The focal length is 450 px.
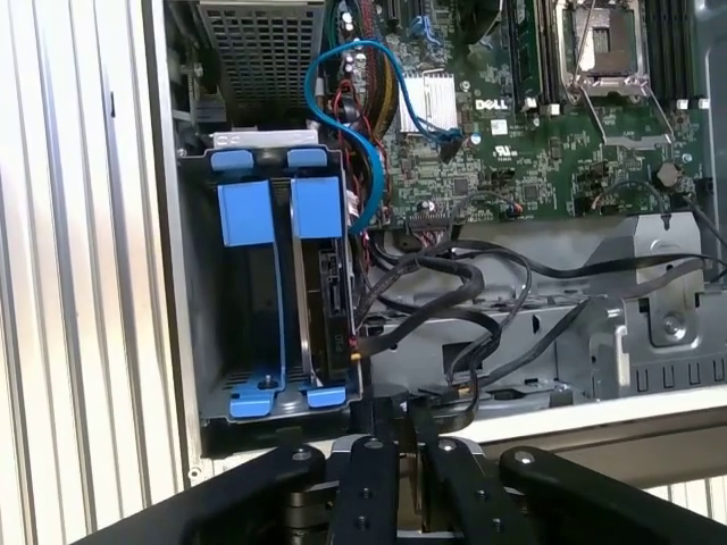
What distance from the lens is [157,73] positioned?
17.4 cm

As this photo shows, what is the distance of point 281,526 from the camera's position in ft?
0.326

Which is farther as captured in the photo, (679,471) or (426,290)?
(426,290)

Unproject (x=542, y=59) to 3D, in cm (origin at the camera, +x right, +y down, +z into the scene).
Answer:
(14.2, -17.3, 35.1)

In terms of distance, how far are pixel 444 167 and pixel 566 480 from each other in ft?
0.935

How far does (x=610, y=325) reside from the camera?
0.219 metres

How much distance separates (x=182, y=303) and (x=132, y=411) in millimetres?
199

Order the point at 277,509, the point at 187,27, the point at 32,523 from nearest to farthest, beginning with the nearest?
the point at 277,509
the point at 187,27
the point at 32,523

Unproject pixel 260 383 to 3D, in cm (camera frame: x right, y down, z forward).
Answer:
(-5.0, 5.1, 22.0)

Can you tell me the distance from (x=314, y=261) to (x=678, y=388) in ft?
0.833

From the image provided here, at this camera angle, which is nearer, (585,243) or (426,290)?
(426,290)

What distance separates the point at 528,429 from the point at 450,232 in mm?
174

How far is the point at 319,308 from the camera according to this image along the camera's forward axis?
0.654 ft

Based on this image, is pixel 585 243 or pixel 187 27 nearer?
pixel 187 27

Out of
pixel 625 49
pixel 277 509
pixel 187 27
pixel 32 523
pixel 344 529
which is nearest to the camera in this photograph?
pixel 344 529

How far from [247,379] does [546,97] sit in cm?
30.5

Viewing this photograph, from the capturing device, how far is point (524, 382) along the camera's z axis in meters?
0.269

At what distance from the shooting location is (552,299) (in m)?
0.328

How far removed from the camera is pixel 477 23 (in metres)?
0.301

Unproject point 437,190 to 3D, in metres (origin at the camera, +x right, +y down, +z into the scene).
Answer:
(0.058, -0.068, 0.346)

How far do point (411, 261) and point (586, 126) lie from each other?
0.191 m

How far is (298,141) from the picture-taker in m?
0.194

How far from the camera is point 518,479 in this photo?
9.7cm
